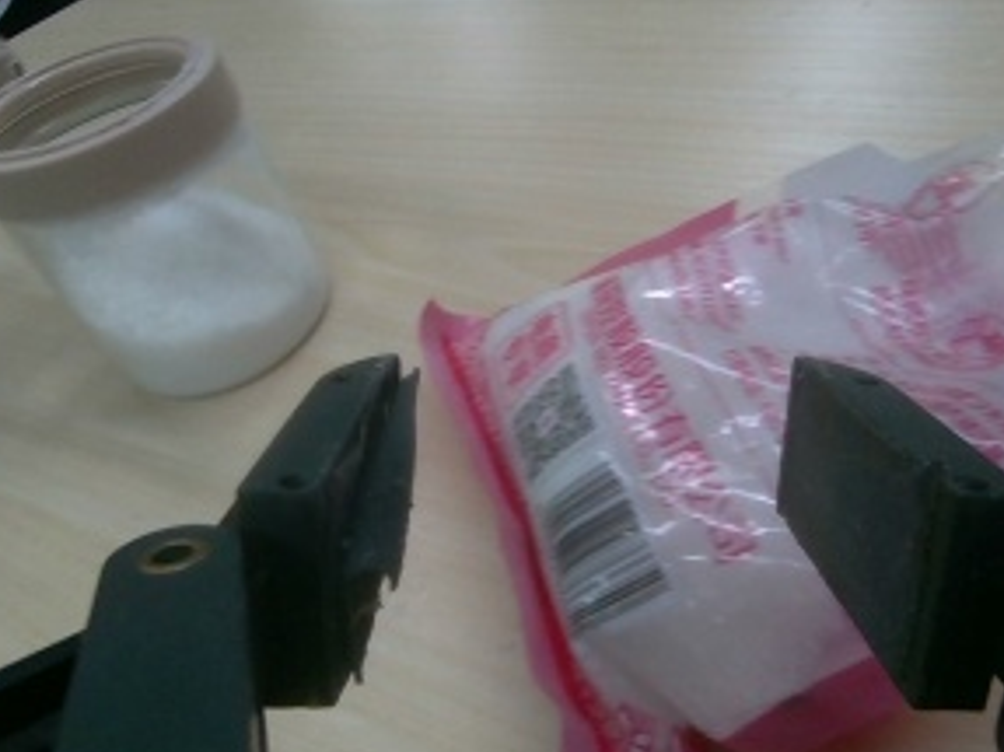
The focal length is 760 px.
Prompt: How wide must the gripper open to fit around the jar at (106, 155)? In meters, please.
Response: 0.072 meters

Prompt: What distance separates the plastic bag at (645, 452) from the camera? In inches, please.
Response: 5.7 inches

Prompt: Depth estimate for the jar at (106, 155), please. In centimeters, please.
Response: 19.2 centimeters

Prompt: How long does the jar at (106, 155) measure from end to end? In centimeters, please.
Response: 11.1 centimeters

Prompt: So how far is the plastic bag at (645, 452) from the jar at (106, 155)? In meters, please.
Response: 0.154 meters

